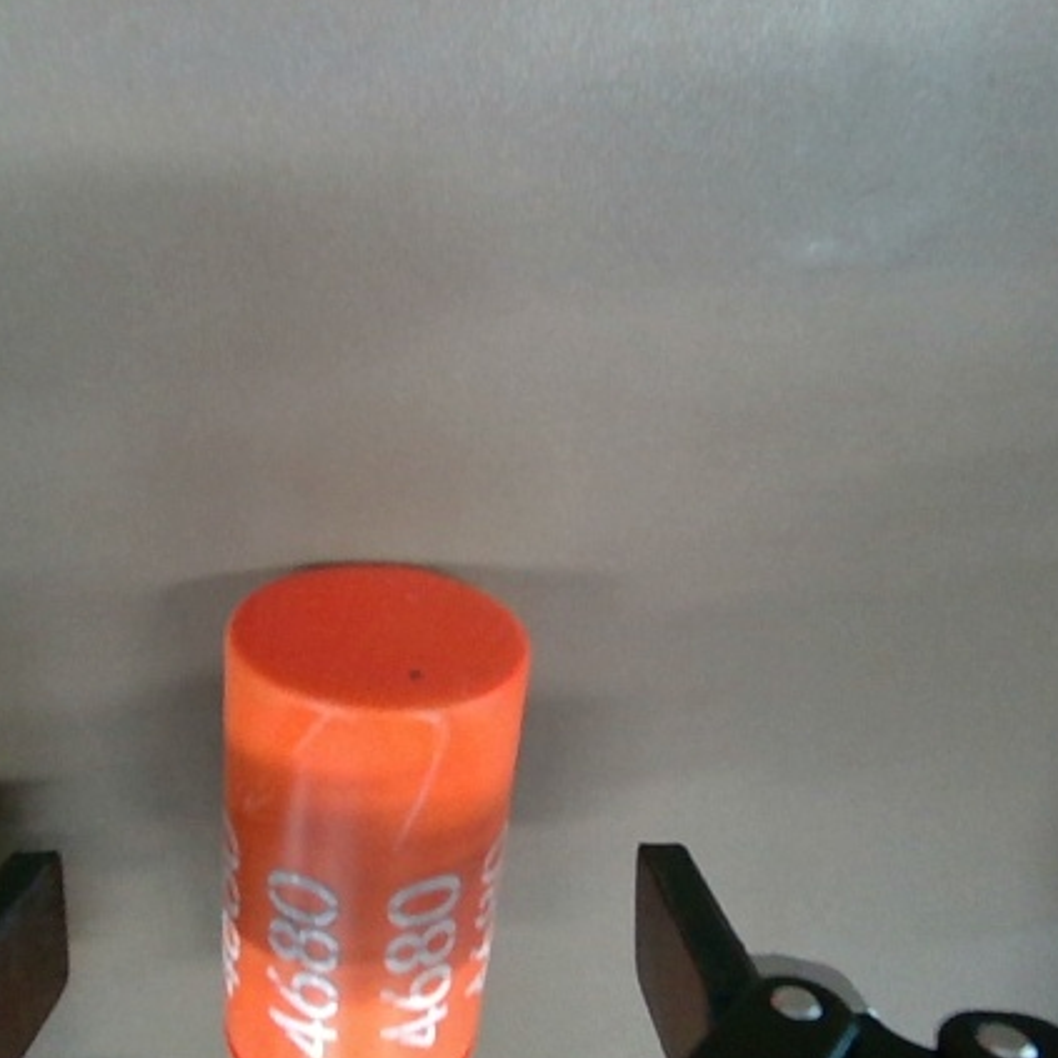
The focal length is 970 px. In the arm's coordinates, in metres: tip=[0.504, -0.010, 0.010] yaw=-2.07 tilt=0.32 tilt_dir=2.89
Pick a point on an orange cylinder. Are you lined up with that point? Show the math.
Orange cylinder: at (373, 676)
Where the gripper would land: (357, 867)
Offset right in the picture ≈ 0.004 m
Offset up in the picture ≈ 0.047 m
Picture right, in the arm's axes = (cos(yaw), sin(yaw)) = (cos(-2.07), sin(-2.07)) = (-0.479, -0.878)
Picture up, in the arm's axes = (-sin(yaw), cos(yaw)) = (0.878, -0.479)
Move = offset right × picture right + offset up × picture up = 0.004 × (-0.479, -0.878) + 0.047 × (0.878, -0.479) = (0.039, -0.026) m
Goal = tip + move = (0.504, -0.010) + (0.039, -0.026) = (0.543, -0.036) m
Length of the move = √(0.039² + (-0.026)²) = 0.047 m
Lined up (within 0.02 m)? 0.047 ≥ 0.02, so no
